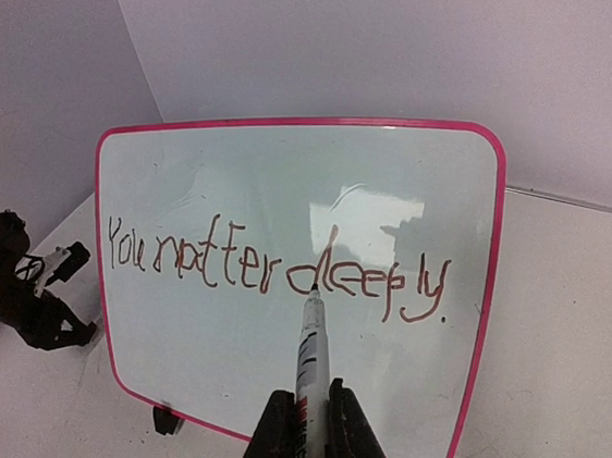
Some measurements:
Of the marker located at x=309, y=347 and the spot at x=515, y=184, the one farther from the camera is the spot at x=515, y=184.
The estimated depth of the spot at x=393, y=249 from the camera is 242 millimeters.
Of the spot at x=498, y=373 and the spot at x=58, y=320, the one in front from the camera's view is the spot at x=498, y=373.
A string stretched from the marker located at x=309, y=347 to the spot at x=517, y=433 would measure 301 millimeters.
The camera is separated from the spot at x=517, y=433 by 280 millimeters.
Relative to the camera, the spot at x=468, y=417 sits at a depth of 306 millimeters.
